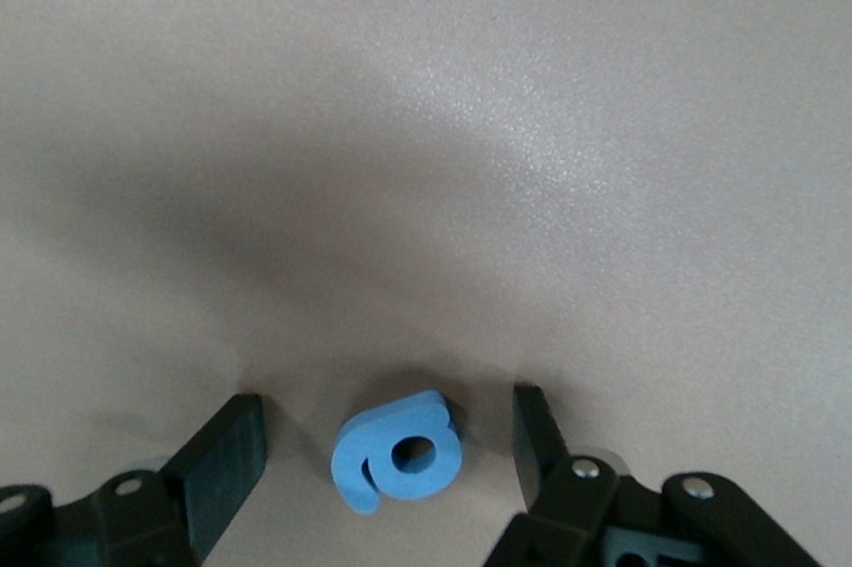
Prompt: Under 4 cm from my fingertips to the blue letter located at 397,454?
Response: Yes

